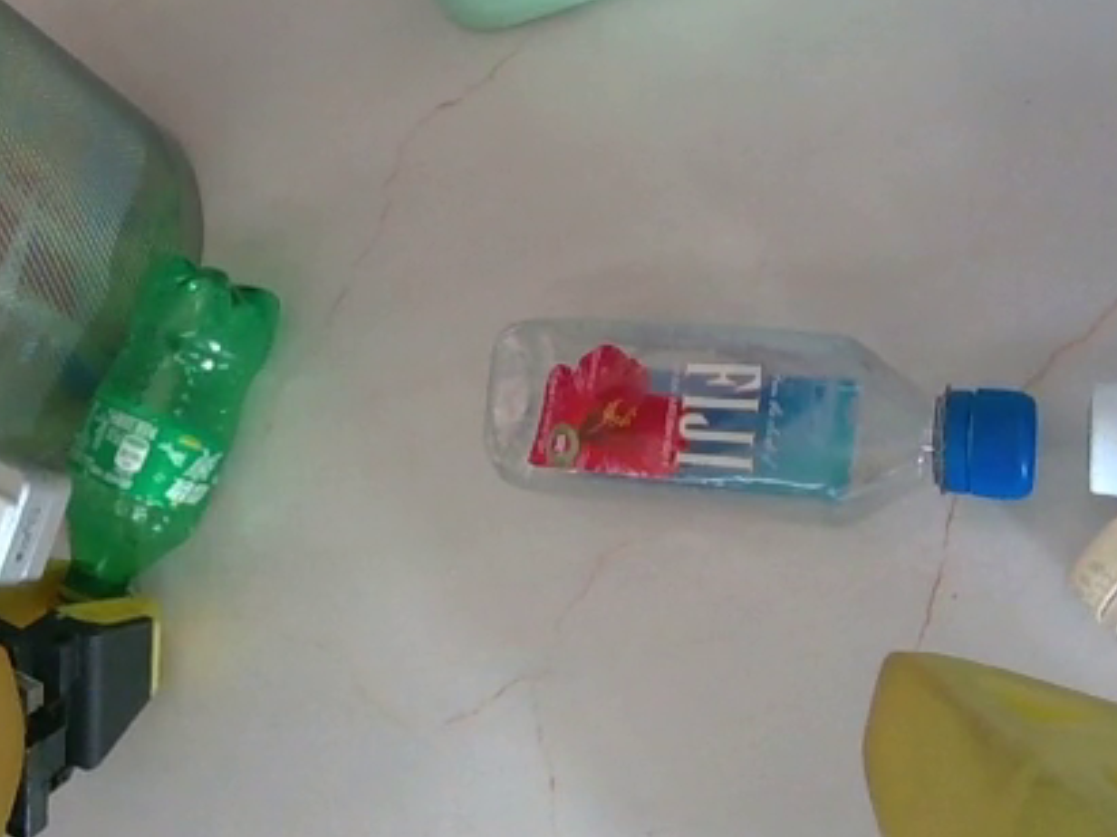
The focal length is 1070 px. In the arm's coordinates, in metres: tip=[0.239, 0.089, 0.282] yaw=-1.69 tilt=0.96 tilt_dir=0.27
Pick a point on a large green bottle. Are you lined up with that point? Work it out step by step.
Large green bottle: at (158, 428)
Where the gripper would land if it went straight down: (877, 741)
Gap right in the picture ≈ -0.244 m
Gap up in the picture ≈ 0.116 m
Picture right, in the arm's axes = (cos(yaw), sin(yaw)) = (cos(-1.69), sin(-1.69)) = (-0.119, -0.993)
Picture up, in the arm's axes = (-sin(yaw), cos(yaw)) = (0.993, -0.119)
Move = gap right · picture right + gap up · picture up = -0.244 · (-0.119, -0.993) + 0.116 · (0.993, -0.119) = (0.144, 0.228) m
Goal = tip + move = (0.239, 0.089) + (0.144, 0.228) = (0.383, 0.317) m
Length of the move = √(0.144² + 0.228²) = 0.270 m
Lined up (within 0.02 m)? 0.270 ≥ 0.02, so no
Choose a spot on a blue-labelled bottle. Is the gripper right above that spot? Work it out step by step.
Blue-labelled bottle: at (746, 414)
Where the gripper would land if it went straight down: (877, 741)
Gap right in the picture ≈ -0.017 m
Gap up in the picture ≈ 0.089 m
Picture right, in the arm's axes = (cos(yaw), sin(yaw)) = (cos(-1.69), sin(-1.69)) = (-0.119, -0.993)
Picture up, in the arm's axes = (-sin(yaw), cos(yaw)) = (0.993, -0.119)
Move = gap right · picture right + gap up · picture up = -0.017 · (-0.119, -0.993) + 0.089 · (0.993, -0.119) = (0.090, 0.006) m
Goal = tip + move = (0.239, 0.089) + (0.090, 0.006) = (0.329, 0.095) m
Length of the move = √(0.090² + 0.006²) = 0.090 m
Lined up (within 0.02 m)? 0.090 ≥ 0.02, so no
